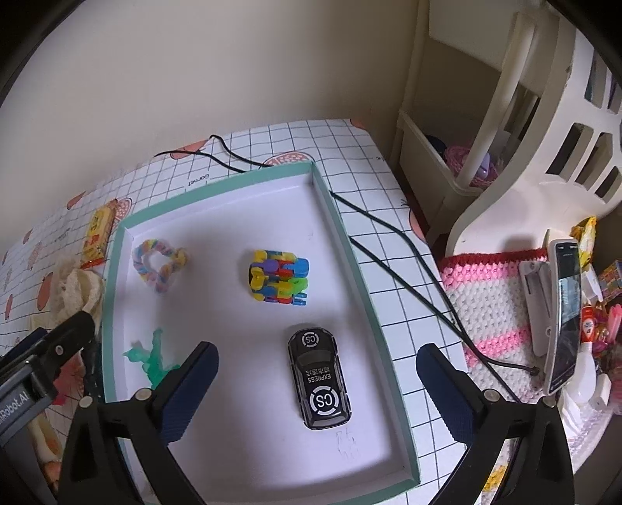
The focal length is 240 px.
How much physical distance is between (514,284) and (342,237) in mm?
208

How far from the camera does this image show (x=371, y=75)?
0.927 feet

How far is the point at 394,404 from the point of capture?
0.139 meters

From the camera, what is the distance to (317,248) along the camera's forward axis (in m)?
0.209

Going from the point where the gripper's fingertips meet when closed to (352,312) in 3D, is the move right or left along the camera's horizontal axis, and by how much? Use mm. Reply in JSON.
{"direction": "right", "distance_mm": 28}

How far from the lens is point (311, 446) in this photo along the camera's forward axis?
0.140 m

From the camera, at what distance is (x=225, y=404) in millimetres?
153

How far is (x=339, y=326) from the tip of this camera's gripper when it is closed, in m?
0.053

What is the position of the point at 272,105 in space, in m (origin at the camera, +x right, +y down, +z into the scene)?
(-0.069, -0.276, 0.319)

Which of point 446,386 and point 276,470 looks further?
point 276,470

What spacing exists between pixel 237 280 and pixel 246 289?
0.039 ft

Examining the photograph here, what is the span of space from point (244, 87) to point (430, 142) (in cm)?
32.8

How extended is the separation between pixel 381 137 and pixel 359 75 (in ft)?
0.458

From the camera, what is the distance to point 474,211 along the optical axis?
0.520ft

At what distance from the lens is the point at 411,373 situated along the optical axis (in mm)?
164

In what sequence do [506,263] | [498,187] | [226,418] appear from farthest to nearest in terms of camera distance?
[506,263], [226,418], [498,187]

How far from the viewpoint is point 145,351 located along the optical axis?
16.6cm

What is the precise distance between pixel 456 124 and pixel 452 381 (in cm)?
48.2

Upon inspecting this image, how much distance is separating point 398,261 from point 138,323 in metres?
0.253

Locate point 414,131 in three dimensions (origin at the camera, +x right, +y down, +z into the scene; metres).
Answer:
(0.154, -0.216, 0.298)

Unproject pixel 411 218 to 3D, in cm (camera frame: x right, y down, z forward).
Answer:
(10.0, -5.6, 22.9)

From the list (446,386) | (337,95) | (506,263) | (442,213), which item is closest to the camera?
(446,386)

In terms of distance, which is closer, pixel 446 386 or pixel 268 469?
pixel 446 386

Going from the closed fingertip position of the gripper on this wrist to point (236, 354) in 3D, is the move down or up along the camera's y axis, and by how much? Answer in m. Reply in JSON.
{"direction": "down", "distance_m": 0.026}

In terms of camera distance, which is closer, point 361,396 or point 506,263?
point 361,396

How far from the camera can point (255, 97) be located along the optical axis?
30.1cm

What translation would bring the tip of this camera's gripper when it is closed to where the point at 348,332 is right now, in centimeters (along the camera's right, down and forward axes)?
(2.5, 0.9, 4.8)
